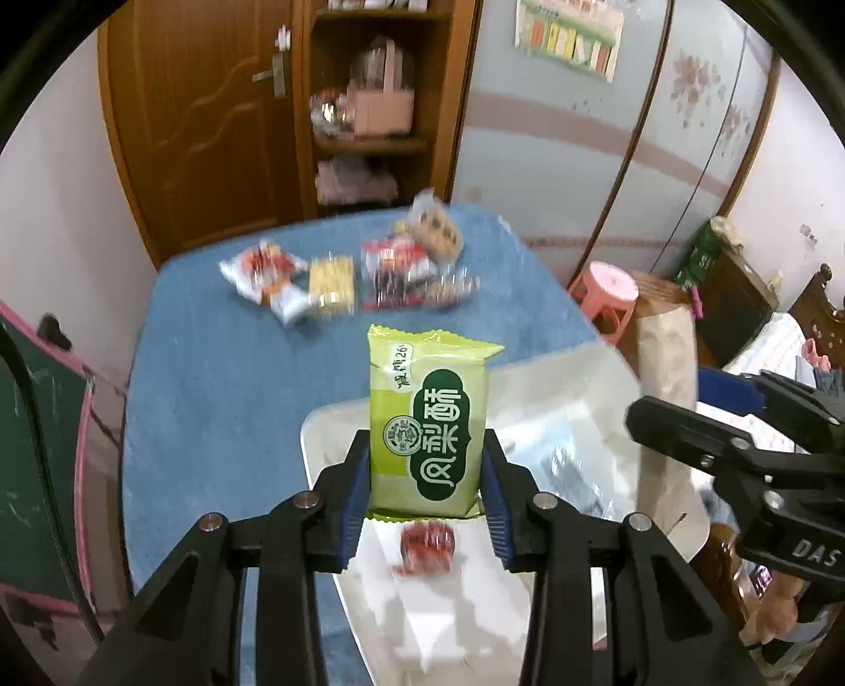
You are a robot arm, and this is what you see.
After applying np.flipud to the image, which would appear lower, the red-wrapped candy @ column 426, row 544 or the green snack packet @ column 431, row 428? -> the green snack packet
Under the rule 'ignore the green snack packet @ column 431, row 428 unless it is the nearer of it and the red-wrapped candy @ column 426, row 544 to the lens', is the green snack packet @ column 431, row 428 ignored? -> no
